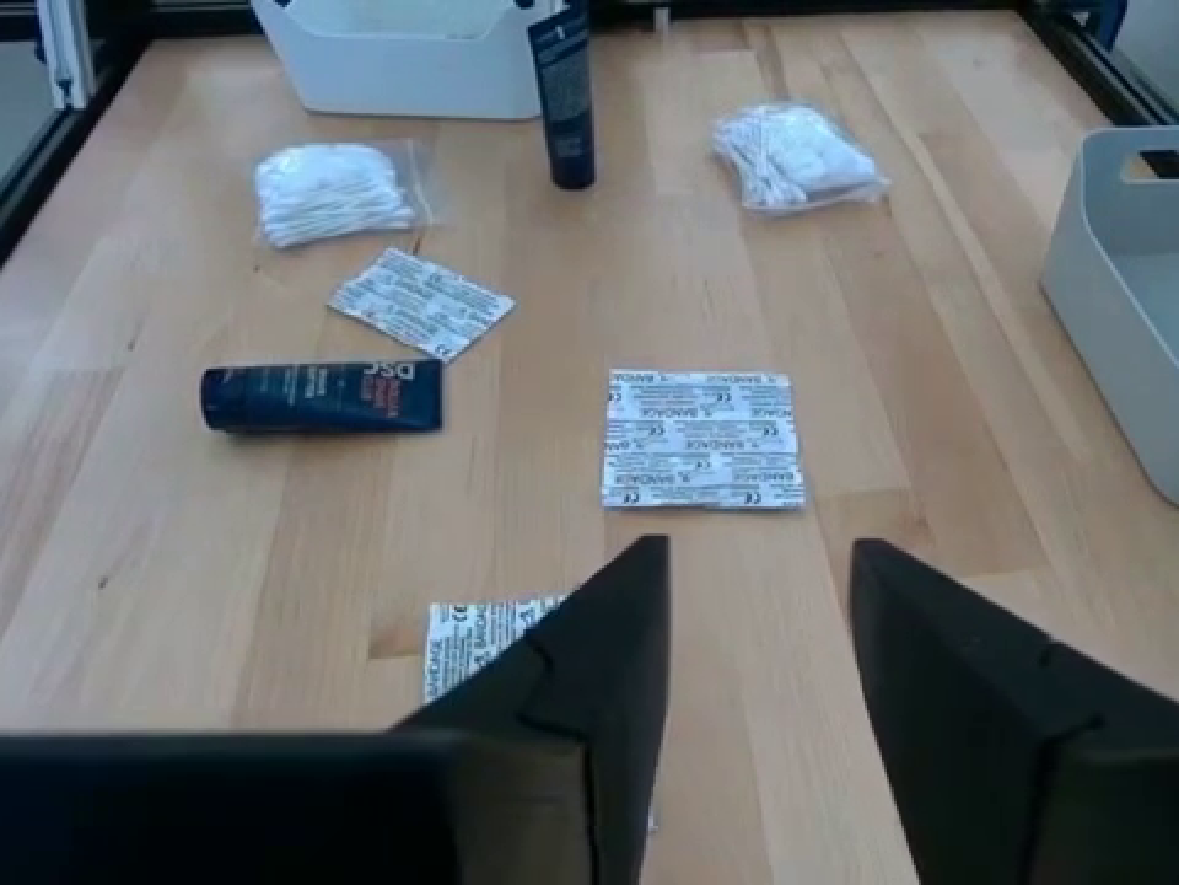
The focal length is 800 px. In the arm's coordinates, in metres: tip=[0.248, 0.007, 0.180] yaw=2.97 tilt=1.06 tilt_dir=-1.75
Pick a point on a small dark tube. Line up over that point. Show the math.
Small dark tube: pixel (313, 397)
Where the gripper would land: below the image
Offset right in the image ≈ -0.183 m
Offset up in the image ≈ 0.195 m
Image right, in the arm's axes = (cos(yaw), sin(yaw)) = (cos(2.97), sin(2.97)) = (-0.985, 0.171)
Image up, in the arm's axes = (-sin(yaw), cos(yaw)) = (-0.171, -0.985)
Move = offset right * image right + offset up * image up = -0.183 * (-0.985, 0.171) + 0.195 * (-0.171, -0.985) = (0.147, -0.223) m
Goal = tip + move = (0.248, 0.007) + (0.147, -0.223) = (0.395, -0.216) m
Length of the move = sqrt(0.147^2 + (-0.223)^2) = 0.267 m
Already lined up (within 0.02 m)? 0.267 >= 0.02, so no
